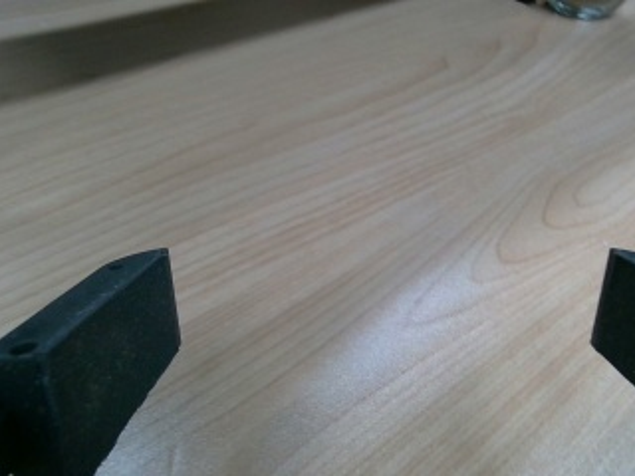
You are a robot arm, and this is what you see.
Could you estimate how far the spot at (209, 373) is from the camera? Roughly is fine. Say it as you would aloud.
Fourteen centimetres.
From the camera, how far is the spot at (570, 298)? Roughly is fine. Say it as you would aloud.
Sixteen centimetres.
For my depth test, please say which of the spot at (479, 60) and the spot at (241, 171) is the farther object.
The spot at (479, 60).
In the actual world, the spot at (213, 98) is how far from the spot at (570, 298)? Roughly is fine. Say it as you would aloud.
Twenty-one centimetres.
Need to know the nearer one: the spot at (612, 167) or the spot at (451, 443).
The spot at (451, 443).
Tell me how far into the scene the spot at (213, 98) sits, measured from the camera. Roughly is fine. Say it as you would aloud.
Twenty-six centimetres.
